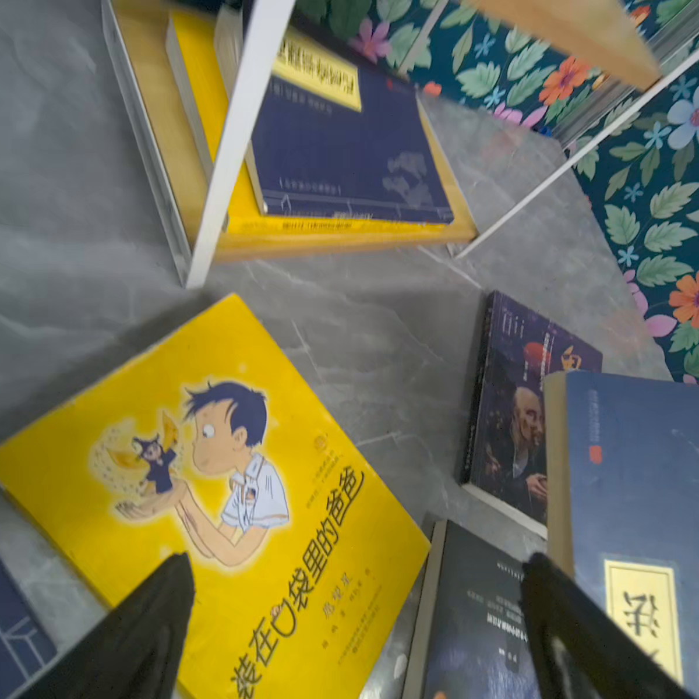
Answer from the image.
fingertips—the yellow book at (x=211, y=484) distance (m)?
0.145 meters.
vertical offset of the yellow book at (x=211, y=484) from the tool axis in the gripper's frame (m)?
0.068 meters down.
